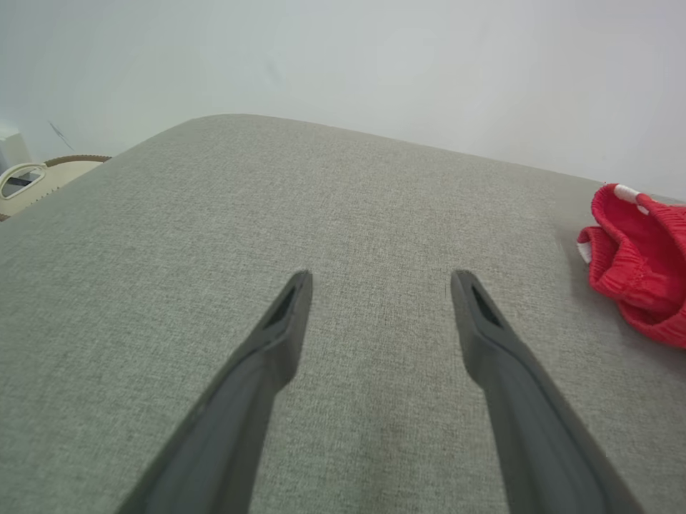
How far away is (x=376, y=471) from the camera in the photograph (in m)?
0.133

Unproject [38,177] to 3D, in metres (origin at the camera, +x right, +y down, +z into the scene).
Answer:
(-0.546, -0.143, 0.649)

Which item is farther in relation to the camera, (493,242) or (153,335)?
(493,242)

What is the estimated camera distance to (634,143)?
516 millimetres

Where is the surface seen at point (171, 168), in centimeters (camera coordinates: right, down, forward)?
(-14.2, -7.4, 30.1)

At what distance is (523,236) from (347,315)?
157 millimetres

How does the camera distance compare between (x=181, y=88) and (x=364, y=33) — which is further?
(x=181, y=88)

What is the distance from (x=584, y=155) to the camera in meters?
0.542

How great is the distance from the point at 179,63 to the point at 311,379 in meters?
0.622

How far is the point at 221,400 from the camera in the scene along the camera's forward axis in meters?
0.067

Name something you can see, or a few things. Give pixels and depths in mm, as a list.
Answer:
- elastic waistband (663, 271): 175 mm

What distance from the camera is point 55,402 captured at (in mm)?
147

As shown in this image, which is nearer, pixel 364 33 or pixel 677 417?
pixel 677 417

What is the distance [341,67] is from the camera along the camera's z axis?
1.817ft

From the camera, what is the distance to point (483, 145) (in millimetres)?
571

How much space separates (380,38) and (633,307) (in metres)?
0.507

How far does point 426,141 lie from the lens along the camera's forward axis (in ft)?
1.924

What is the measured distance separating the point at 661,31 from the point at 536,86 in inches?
7.11
